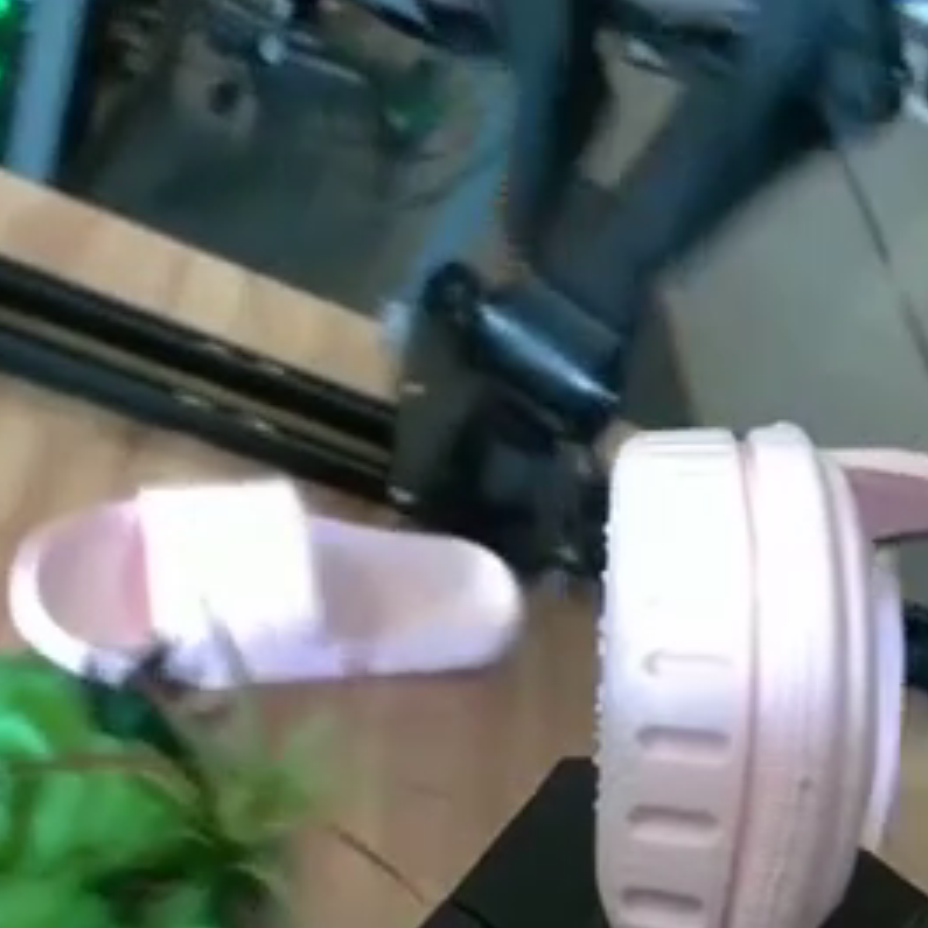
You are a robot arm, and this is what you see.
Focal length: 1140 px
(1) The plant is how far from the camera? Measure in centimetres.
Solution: 28.3 centimetres
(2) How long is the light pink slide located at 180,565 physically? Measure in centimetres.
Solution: 25.3 centimetres
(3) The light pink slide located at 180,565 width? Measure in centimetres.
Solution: 9.5 centimetres
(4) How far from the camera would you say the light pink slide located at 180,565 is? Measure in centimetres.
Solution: 51.7 centimetres
